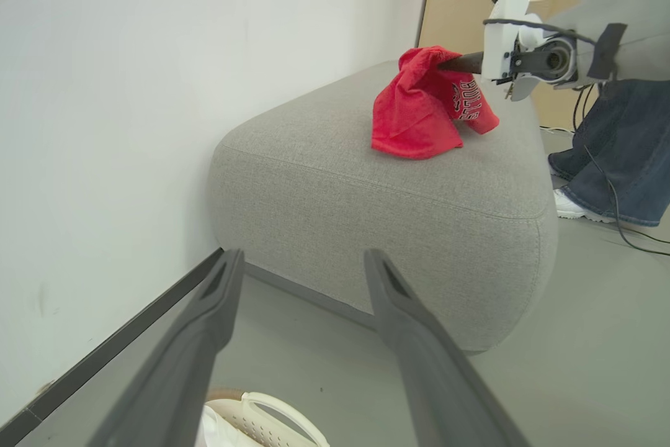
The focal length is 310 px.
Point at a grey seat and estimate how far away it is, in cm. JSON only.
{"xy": [384, 187], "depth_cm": 41.0}
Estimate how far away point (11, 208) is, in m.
0.353
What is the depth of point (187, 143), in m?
0.552
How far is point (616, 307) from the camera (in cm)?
65.5
